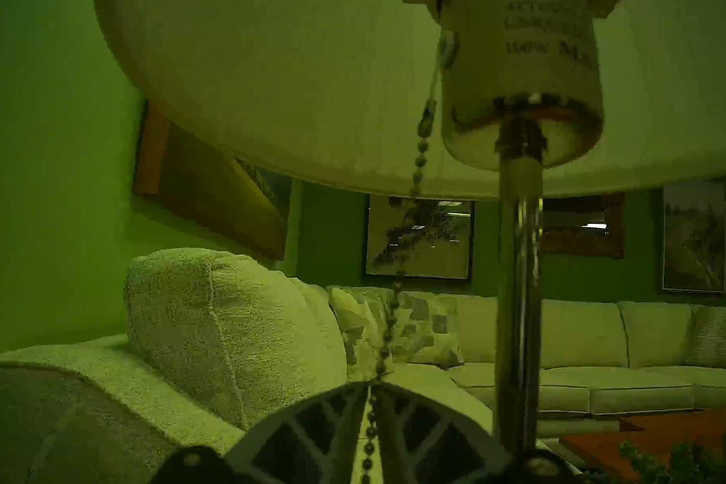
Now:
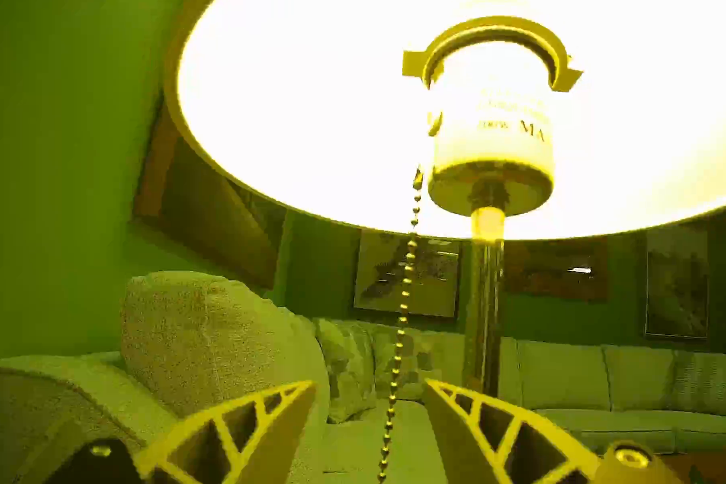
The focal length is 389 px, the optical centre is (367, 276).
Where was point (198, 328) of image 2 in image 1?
[205, 306]
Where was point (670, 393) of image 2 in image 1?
[689, 349]
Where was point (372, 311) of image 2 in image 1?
[385, 277]
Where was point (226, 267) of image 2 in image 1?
[234, 240]
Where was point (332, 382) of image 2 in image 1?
[348, 349]
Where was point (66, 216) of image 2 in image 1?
[63, 199]
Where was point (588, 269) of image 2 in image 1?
[604, 225]
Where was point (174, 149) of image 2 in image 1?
[170, 121]
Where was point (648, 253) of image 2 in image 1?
[664, 207]
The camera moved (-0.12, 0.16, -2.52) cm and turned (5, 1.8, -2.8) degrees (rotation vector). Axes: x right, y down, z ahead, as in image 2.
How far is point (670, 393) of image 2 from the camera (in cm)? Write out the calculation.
Same point in image 1: (689, 349)
Lens distortion: too large to triangulate
Depth: about 250.9 cm
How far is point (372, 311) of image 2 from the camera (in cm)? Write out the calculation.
Same point in image 1: (385, 277)
Lens distortion: small
Corrected for the turn = (385, 277) rotated by (-5, -1.8, 2.8) degrees = (372, 312)
Disparity in y = 312 - 311 = 1 px, too small to triangulate
Depth: about 275.5 cm
